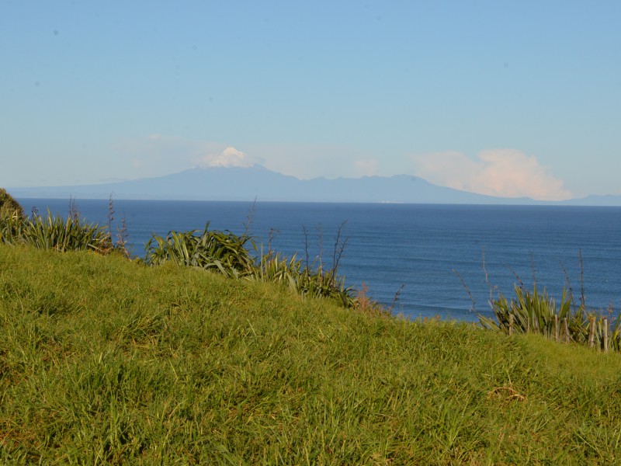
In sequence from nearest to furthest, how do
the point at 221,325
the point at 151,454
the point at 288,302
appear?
the point at 151,454
the point at 221,325
the point at 288,302

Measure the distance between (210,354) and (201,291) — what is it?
8.95ft

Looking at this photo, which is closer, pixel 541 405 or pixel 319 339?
pixel 541 405

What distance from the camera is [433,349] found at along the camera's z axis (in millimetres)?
7250

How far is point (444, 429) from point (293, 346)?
2367mm

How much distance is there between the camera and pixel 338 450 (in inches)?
166

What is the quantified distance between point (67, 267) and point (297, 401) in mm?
6066

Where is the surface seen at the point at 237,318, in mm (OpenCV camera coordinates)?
(-897, 1060, 7582)

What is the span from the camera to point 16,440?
14.9 ft

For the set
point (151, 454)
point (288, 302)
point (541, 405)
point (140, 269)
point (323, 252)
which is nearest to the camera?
point (151, 454)

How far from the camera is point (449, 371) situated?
6.09 metres

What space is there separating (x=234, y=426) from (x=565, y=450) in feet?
8.35

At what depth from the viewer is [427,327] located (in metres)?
8.20

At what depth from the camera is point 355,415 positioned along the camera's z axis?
16.2 ft

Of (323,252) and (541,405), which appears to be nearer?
(541,405)

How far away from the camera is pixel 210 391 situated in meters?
5.19

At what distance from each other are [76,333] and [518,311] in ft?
25.2

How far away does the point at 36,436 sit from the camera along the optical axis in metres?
4.54

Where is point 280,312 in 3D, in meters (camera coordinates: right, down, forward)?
(-0.41, 1.10, 8.51)

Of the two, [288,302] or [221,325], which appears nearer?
[221,325]

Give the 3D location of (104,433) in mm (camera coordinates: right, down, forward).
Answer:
(-1473, 1434, 4387)

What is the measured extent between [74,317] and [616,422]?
5795 mm

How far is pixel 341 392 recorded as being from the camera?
5.27 m
